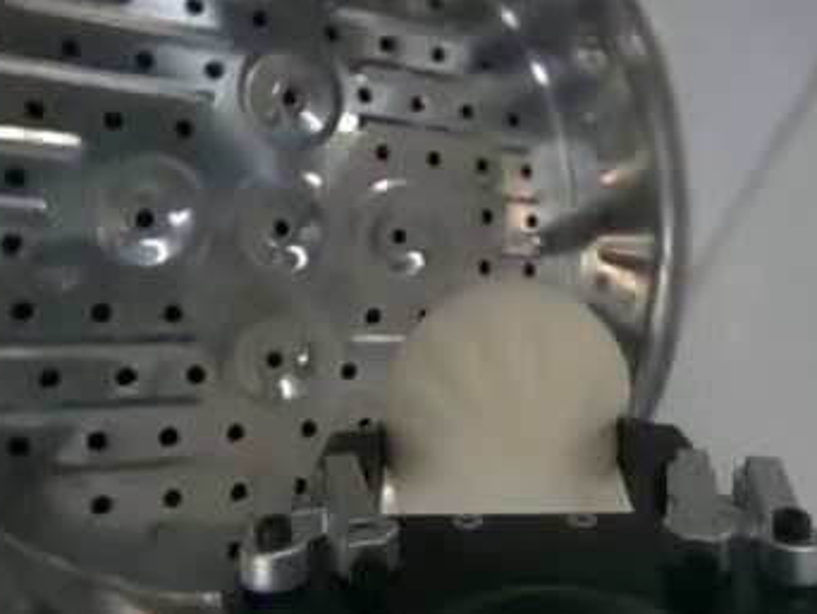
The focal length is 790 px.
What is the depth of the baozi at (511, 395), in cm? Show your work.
True size ≈ 7.2 cm
Edge pixels: (390, 395), (629, 395)
Apparent size = 629 − 390 = 239 px
Distance from the camera = focal length × true size / apparent size = 790 × 7.2 / 239 = 23.8 cm
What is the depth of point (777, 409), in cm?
49.4
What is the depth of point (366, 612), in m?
0.143
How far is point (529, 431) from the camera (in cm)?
23.1
